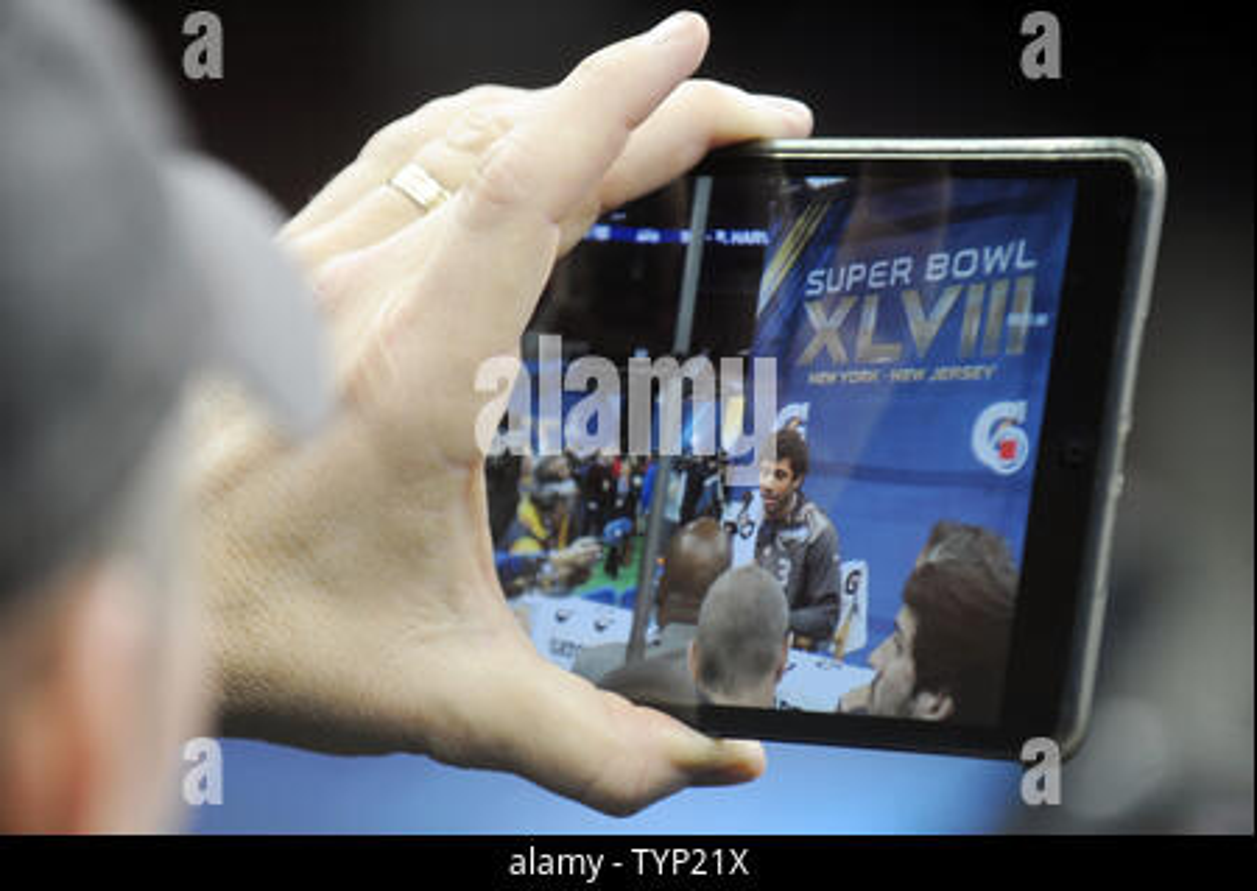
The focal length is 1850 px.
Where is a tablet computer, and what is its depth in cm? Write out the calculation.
Pixel: (836, 437)
Endpoints: (546, 654), (1160, 202)
Apparent span = sqrt((1160 - 546)^2 + (654 - 202)^2) = 762 px
True span: about 19.0 cm
Depth = focal length * true span / apparent span = 1850 * 19.0 / 762 = 46.1 cm
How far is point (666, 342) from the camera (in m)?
0.468
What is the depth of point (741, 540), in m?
0.465
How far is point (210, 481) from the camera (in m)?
0.447
